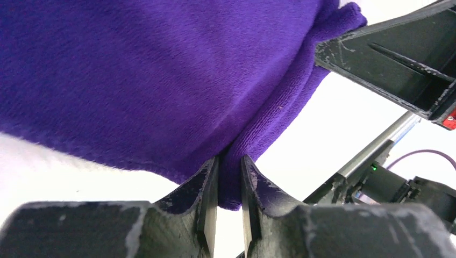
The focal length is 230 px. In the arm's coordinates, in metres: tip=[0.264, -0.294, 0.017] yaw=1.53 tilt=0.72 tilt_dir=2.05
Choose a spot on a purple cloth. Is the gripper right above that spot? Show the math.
Purple cloth: pixel (149, 85)
Where the gripper would land: (228, 158)
Error right in the image: about -0.040 m
Error up in the image: about 0.057 m
Image right, in the arm's axes = (cos(yaw), sin(yaw)) = (cos(1.53), sin(1.53)) = (0.041, 0.999)
Image up, in the arm's axes = (-sin(yaw), cos(yaw)) = (-0.999, 0.041)
Move = error right * image right + error up * image up = -0.040 * (0.041, 0.999) + 0.057 * (-0.999, 0.041) = (-0.059, -0.038) m
Goal = tip + move = (0.264, -0.294) + (-0.059, -0.038) = (0.205, -0.332) m
Distance to move = sqrt((-0.059)^2 + (-0.038)^2) = 0.070 m
Lined up (within 0.02 m)? 0.070 >= 0.02, so no
